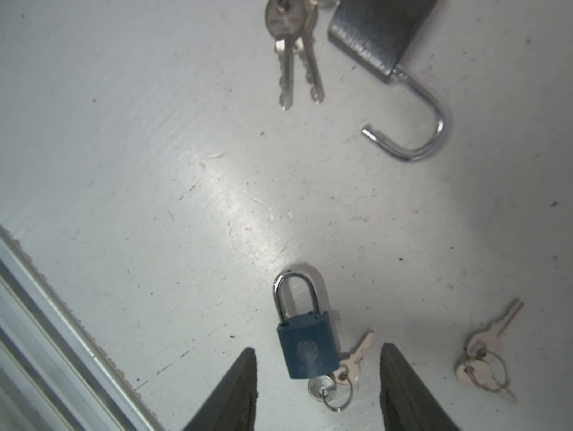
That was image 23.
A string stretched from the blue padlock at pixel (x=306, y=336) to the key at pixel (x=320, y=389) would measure 4 centimeters.
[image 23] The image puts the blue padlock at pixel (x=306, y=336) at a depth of 10 centimeters.
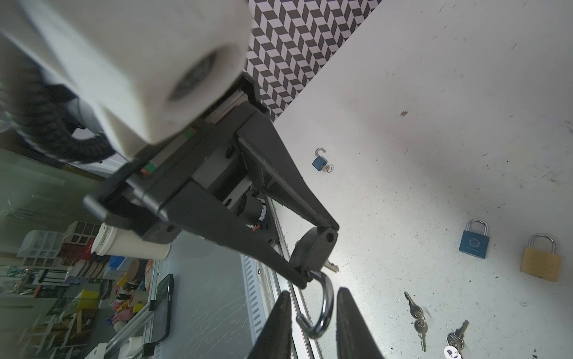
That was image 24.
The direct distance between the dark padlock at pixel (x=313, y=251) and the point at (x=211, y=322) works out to 47 centimeters.
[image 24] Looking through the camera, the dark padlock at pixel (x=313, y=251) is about 11 centimeters away.
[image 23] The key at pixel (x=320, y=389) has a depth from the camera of 11 centimeters.
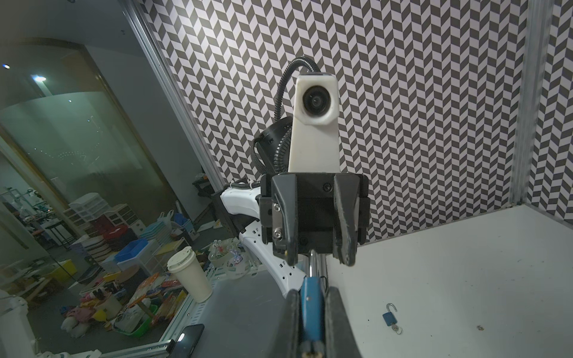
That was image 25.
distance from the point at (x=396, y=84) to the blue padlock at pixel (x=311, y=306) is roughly 66 centimeters
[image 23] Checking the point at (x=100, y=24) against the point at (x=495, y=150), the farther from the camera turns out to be the point at (x=100, y=24).
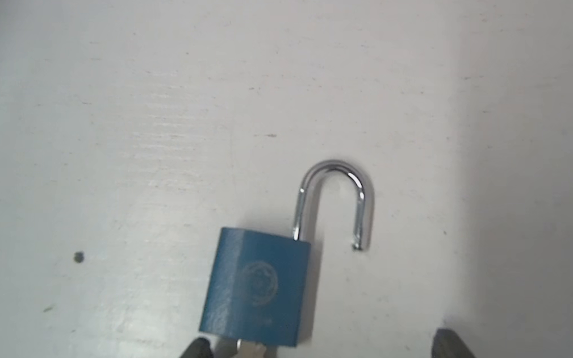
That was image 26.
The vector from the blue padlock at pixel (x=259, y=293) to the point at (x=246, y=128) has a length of 5 centimeters.
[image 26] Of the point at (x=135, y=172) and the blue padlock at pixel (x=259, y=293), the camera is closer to the blue padlock at pixel (x=259, y=293).
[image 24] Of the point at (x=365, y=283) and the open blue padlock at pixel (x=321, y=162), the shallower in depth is the point at (x=365, y=283).
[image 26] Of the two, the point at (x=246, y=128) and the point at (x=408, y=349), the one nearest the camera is the point at (x=408, y=349).
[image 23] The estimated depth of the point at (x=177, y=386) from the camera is 13 centimeters.
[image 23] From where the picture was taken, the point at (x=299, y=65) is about 10 centimeters away.
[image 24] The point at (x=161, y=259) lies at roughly 70 centimeters from the camera.
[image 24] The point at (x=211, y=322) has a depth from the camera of 45 centimeters.
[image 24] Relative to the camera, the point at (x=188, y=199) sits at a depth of 9 centimeters.
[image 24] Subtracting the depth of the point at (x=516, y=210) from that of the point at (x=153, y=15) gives -19 centimeters.
